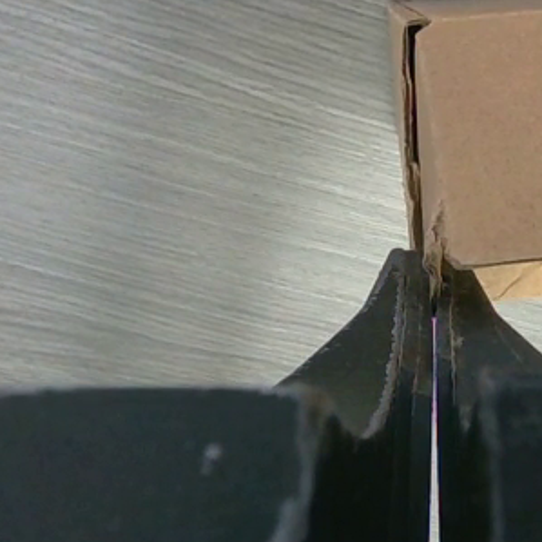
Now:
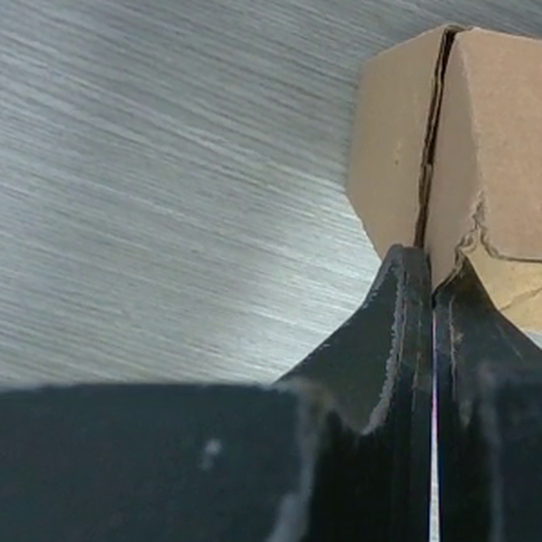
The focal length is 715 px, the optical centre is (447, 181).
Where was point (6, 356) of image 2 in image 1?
[102, 295]
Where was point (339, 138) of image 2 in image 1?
[384, 78]
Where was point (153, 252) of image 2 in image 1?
[218, 198]
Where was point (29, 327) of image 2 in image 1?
[118, 269]
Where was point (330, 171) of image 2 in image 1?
[376, 110]
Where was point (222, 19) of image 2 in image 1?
out of view
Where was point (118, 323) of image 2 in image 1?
[195, 263]
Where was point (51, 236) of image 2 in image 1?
[125, 188]
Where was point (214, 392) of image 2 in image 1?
on the gripper
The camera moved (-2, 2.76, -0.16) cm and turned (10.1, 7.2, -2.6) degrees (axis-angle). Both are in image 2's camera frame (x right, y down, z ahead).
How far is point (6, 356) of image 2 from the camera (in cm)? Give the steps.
Same point in image 1: (102, 295)
Lens distortion: too large to triangulate
Depth by eye ≈ 30.2 cm
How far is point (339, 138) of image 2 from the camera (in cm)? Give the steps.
Same point in image 1: (384, 78)
Lens distortion: small
Corrected for the turn = (384, 78) rotated by (-10.1, -7.2, 2.6) degrees = (295, 199)
Disparity in y = 199 - 138 = 61 px
Pixels from centre = 199 - 181 = 18 px
Depth = (focal length * move down - pixels from centre * move ahead) / disparity = (715 * 2.76 - 18 * (-0.16)) / 61 = (1973.4 - (-2.88)) / 61 = 1976.28 / 61 = 32.4 cm
